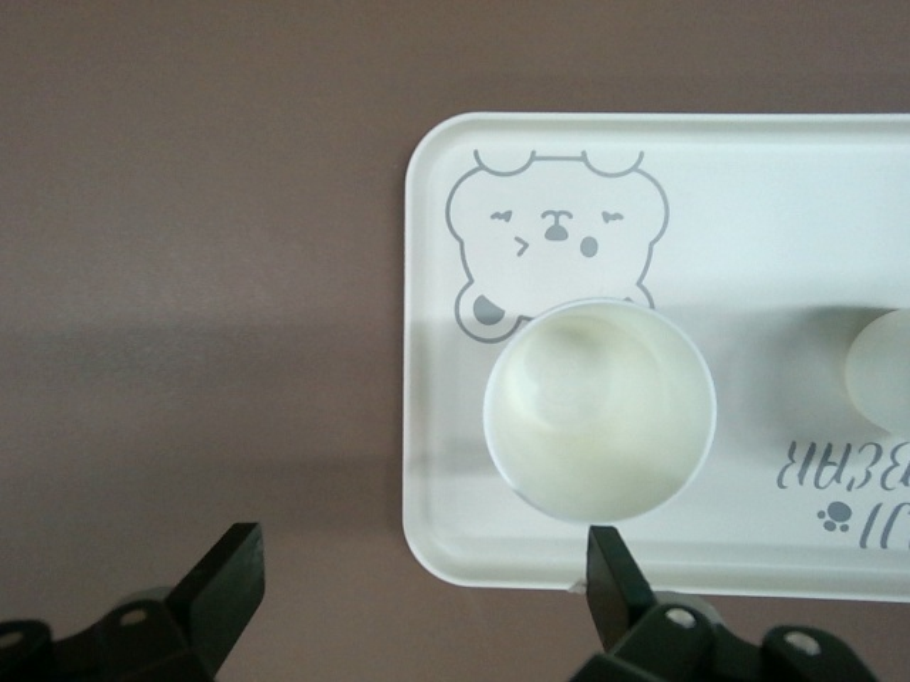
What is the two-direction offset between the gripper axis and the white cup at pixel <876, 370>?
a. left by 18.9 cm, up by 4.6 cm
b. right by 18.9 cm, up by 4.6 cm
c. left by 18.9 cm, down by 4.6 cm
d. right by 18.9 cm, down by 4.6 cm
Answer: b
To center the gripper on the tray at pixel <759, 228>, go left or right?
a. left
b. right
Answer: b
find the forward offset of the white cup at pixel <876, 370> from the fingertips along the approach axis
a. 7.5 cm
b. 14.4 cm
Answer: a
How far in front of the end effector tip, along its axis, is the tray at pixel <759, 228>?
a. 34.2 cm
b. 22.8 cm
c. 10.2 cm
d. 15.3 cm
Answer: c
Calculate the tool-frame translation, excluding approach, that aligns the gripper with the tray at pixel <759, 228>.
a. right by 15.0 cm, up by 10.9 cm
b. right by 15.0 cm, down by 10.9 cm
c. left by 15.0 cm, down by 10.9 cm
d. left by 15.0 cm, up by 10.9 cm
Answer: a
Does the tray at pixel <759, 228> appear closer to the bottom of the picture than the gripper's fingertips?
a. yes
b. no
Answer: b
